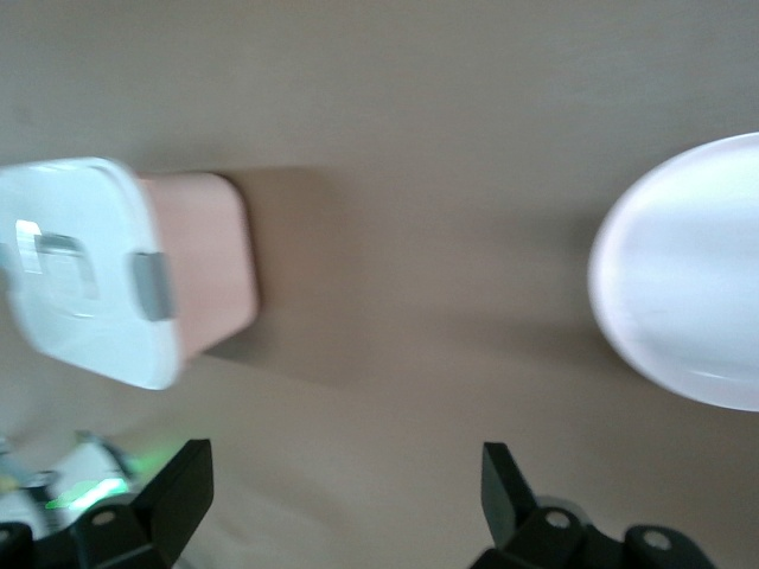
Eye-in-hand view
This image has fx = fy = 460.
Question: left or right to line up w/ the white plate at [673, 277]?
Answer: Right

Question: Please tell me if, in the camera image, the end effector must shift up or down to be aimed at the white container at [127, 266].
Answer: Up

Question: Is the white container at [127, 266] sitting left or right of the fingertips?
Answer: Left

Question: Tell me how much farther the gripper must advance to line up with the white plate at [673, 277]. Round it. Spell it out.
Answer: Sixteen centimetres

